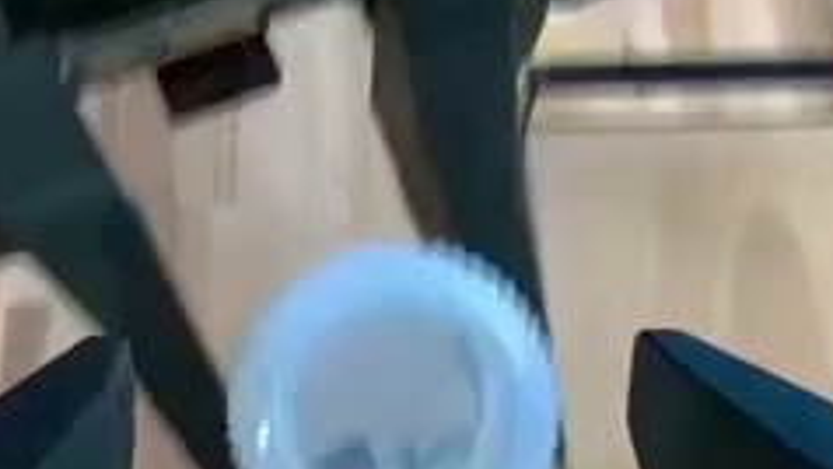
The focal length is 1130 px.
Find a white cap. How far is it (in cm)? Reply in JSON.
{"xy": [397, 376], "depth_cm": 12.1}
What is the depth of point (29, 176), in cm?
15.7
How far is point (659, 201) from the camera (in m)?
0.354
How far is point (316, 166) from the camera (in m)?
0.530
